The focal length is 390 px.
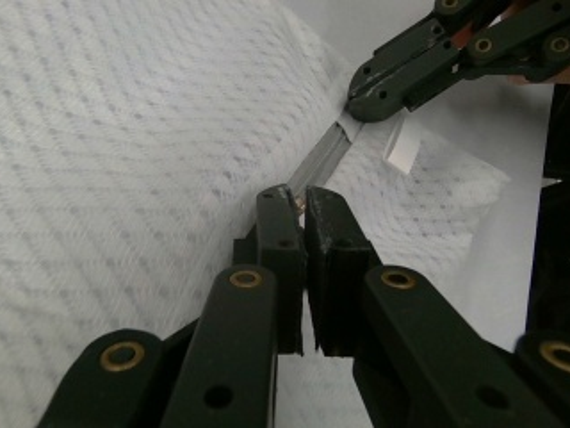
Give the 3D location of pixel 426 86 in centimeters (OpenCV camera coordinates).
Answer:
(5.3, -4.8, 14.8)

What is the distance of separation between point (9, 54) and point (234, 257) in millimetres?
88

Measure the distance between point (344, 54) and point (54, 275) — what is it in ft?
0.482

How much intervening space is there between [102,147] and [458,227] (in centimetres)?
14.5

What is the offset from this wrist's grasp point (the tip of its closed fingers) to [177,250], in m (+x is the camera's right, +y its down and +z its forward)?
(-0.034, 0.009, 0.001)

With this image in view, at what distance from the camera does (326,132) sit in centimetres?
15.6

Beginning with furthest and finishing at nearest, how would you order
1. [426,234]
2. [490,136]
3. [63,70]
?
[490,136] > [426,234] > [63,70]

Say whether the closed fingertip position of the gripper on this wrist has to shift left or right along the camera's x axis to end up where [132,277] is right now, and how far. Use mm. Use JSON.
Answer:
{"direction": "left", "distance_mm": 44}

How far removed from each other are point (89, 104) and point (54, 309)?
0.060 m

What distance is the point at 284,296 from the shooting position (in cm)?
8.1

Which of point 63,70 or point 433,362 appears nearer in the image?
point 433,362

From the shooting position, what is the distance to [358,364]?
8.0 cm

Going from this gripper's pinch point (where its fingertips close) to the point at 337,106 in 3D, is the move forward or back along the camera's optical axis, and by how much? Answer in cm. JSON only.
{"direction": "forward", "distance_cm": 5.1}

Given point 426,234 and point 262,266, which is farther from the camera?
point 426,234

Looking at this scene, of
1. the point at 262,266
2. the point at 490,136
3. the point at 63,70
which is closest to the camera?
the point at 262,266

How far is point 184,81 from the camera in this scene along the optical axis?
0.131 metres

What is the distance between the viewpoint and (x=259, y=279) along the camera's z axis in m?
0.072

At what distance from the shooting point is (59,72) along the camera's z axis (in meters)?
0.110

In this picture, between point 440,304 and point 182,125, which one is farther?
point 182,125

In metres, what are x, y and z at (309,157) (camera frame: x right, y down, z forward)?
(0.009, -0.021, 0.148)

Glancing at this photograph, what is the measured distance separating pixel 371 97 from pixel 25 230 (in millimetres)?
123

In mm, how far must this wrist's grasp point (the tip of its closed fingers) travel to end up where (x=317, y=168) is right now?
43

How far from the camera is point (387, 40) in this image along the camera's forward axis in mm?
194

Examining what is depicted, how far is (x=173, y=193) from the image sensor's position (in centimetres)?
11.8

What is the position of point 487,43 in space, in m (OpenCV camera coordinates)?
(0.069, -0.058, 0.136)

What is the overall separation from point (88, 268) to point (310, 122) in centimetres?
9.7

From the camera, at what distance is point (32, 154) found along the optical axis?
0.100 m
